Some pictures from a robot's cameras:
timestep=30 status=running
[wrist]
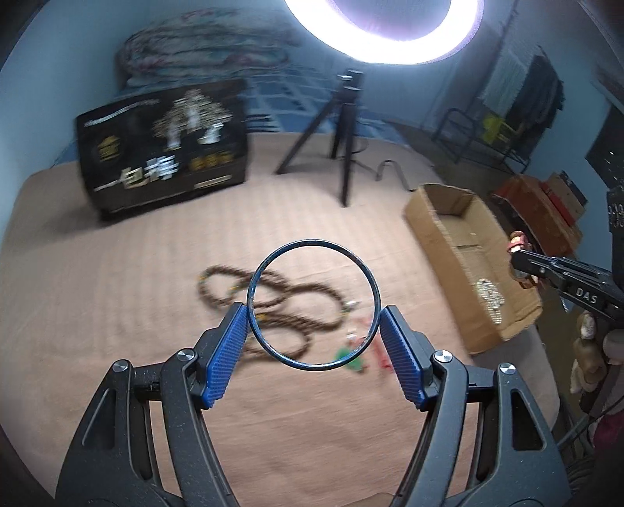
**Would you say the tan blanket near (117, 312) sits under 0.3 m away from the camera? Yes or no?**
Yes

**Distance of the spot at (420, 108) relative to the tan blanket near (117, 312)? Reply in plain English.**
A string stretched from the tan blanket near (117, 312) to the spot at (420, 108) would measure 2.29 m.

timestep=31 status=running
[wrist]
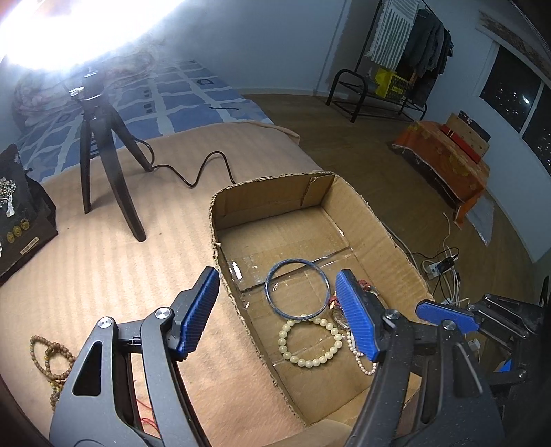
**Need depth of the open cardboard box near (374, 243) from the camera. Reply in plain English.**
The depth at the open cardboard box near (374, 243) is 0.24 m.

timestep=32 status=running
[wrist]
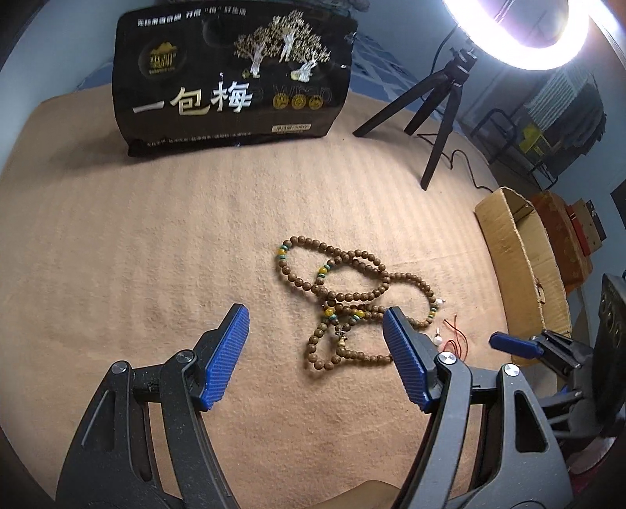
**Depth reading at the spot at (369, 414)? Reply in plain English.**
The distance between the lens and the spot at (369, 414) is 0.15 m.

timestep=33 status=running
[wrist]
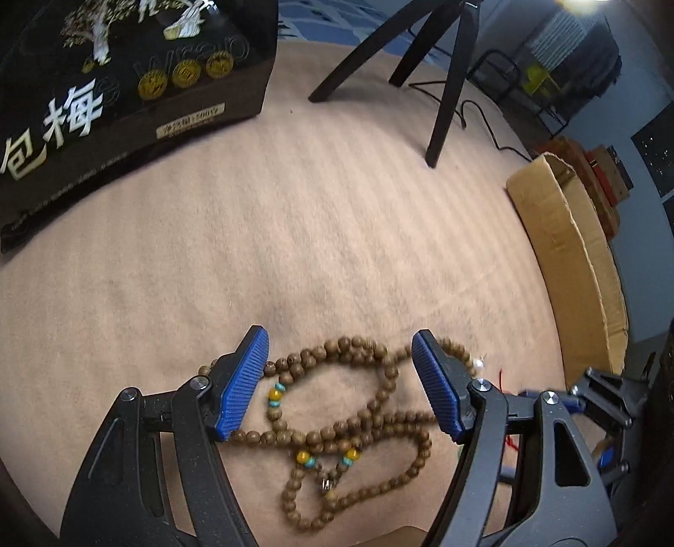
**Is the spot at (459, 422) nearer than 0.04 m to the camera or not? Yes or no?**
No

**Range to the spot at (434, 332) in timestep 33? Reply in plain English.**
The camera sees the spot at (434, 332) in timestep 33 at a depth of 0.15 m.

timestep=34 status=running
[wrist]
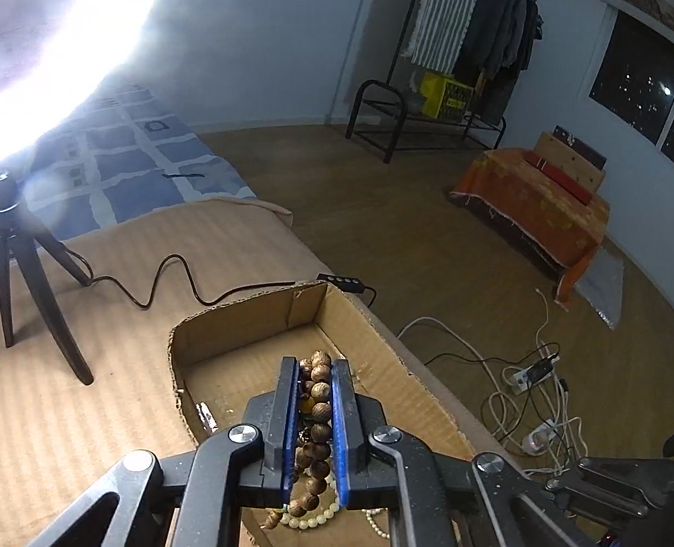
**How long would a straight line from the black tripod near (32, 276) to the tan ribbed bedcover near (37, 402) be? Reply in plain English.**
Measured point to point, the black tripod near (32, 276) and the tan ribbed bedcover near (37, 402) are 0.13 m apart.

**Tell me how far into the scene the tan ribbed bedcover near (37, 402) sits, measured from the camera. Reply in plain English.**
The camera is separated from the tan ribbed bedcover near (37, 402) by 0.21 m.

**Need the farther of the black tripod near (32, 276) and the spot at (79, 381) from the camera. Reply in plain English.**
Seen from the camera, of the black tripod near (32, 276) and the spot at (79, 381) the further one is the spot at (79, 381).

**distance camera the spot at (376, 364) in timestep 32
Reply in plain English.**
From the look of it, the spot at (376, 364) in timestep 32 is 0.17 m from the camera.

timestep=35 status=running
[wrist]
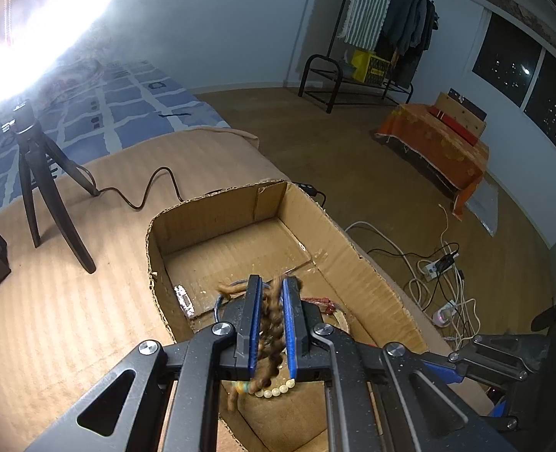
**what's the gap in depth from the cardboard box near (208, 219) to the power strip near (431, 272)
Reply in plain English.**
The additional distance from the camera to the power strip near (431, 272), beyond the cardboard box near (208, 219), is 0.47 m.

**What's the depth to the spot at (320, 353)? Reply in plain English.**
The spot at (320, 353) appears at a camera distance of 0.07 m.

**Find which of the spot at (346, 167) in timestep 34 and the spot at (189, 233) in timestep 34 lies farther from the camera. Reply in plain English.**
Looking at the spot at (346, 167) in timestep 34 and the spot at (189, 233) in timestep 34, the one further back is the spot at (346, 167) in timestep 34.

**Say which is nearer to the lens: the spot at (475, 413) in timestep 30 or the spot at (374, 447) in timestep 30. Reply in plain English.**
Of the spot at (475, 413) in timestep 30 and the spot at (374, 447) in timestep 30, the one in front from the camera's view is the spot at (374, 447) in timestep 30.

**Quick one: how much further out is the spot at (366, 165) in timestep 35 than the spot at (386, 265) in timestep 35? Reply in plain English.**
Depth-wise, the spot at (366, 165) in timestep 35 exceeds the spot at (386, 265) in timestep 35 by 0.42 m.

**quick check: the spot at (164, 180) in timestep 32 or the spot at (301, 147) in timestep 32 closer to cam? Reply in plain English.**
The spot at (164, 180) in timestep 32 and the spot at (301, 147) in timestep 32 differ in depth, and the closer of them is the spot at (164, 180) in timestep 32.

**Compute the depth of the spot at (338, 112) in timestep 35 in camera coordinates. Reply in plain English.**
The distance from the camera to the spot at (338, 112) in timestep 35 is 1.59 m.

